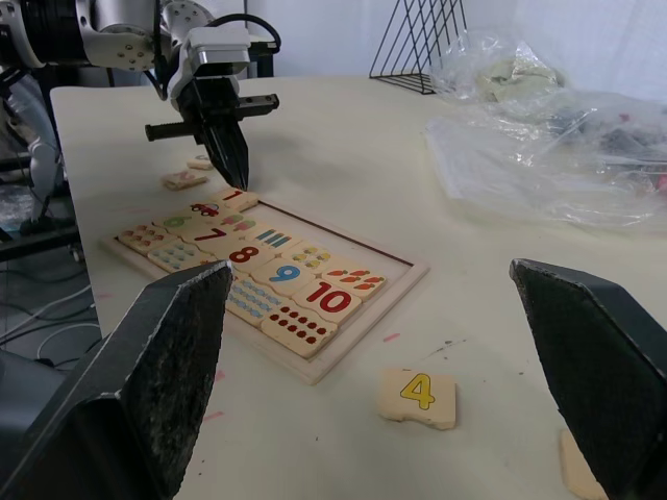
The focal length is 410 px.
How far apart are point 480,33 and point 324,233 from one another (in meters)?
0.519

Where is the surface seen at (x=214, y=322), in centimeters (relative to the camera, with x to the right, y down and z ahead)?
(-2.7, 1.6, 8.9)

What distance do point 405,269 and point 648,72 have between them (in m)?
0.670

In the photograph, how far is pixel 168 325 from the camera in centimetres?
6.8

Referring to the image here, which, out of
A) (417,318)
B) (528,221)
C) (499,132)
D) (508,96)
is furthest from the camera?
(508,96)

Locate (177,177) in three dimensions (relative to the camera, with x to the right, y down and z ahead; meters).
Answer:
(-0.151, -0.071, 0.387)

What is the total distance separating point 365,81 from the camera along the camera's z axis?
0.831m

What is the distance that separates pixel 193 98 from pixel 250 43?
69mm

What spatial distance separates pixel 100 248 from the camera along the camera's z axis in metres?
0.288

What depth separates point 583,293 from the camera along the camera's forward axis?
7.4 cm

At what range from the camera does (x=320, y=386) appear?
19.5 centimetres

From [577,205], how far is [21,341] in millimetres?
1386

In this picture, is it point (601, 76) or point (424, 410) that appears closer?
point (424, 410)

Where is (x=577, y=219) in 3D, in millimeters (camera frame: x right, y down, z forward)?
(203, -27, 338)

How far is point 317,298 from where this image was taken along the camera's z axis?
24.4 centimetres

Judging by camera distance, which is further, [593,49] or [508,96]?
[593,49]

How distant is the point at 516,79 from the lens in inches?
24.43

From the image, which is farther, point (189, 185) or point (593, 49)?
point (593, 49)

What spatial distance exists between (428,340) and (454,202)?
0.183m

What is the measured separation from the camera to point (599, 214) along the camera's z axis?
0.342 meters

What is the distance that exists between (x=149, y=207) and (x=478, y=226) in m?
0.277

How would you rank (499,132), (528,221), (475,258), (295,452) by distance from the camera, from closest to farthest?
(295,452), (475,258), (528,221), (499,132)

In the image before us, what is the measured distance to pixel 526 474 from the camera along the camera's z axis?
0.163 metres
